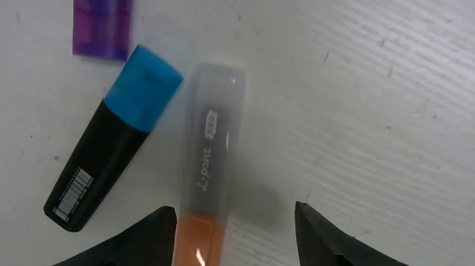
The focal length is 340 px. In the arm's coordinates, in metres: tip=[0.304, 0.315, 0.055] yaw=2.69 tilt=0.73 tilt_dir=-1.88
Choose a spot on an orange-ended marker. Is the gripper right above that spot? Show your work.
Orange-ended marker: at (204, 178)
Going straight down, the gripper lands at: (243, 197)
Offset right in the image ~ -0.016 m
Offset up in the image ~ 0.012 m
Image right, in the arm's axes = (cos(yaw), sin(yaw)) = (cos(2.69), sin(2.69)) = (-0.900, 0.436)
Image up, in the arm's axes = (-sin(yaw), cos(yaw)) = (-0.436, -0.900)
Move = offset right * image right + offset up * image up = -0.016 * (-0.900, 0.436) + 0.012 * (-0.436, -0.900) = (0.009, -0.018) m
Goal = tip + move = (0.304, 0.315) + (0.009, -0.018) = (0.313, 0.297) m
Length of the move = sqrt(0.009**2 + (-0.018)**2) = 0.02012 m
Lined up (within 0.02 m)? 0.02012 >= 0.02, so no
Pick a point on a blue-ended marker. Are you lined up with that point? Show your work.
Blue-ended marker: at (113, 149)
Going straight down, the gripper lands at: (243, 197)
Offset right in the image ~ -0.061 m
Offset up in the image ~ 0.027 m
Image right, in the arm's axes = (cos(yaw), sin(yaw)) = (cos(2.69), sin(2.69)) = (-0.900, 0.436)
Image up, in the arm's axes = (-sin(yaw), cos(yaw)) = (-0.436, -0.900)
Move = offset right * image right + offset up * image up = -0.061 * (-0.900, 0.436) + 0.027 * (-0.436, -0.900) = (0.043, -0.051) m
Goal = tip + move = (0.304, 0.315) + (0.043, -0.051) = (0.347, 0.264) m
Length of the move = sqrt(0.043**2 + (-0.051)**2) = 0.067 m
Lined up (within 0.02 m)? 0.067 >= 0.02, so no
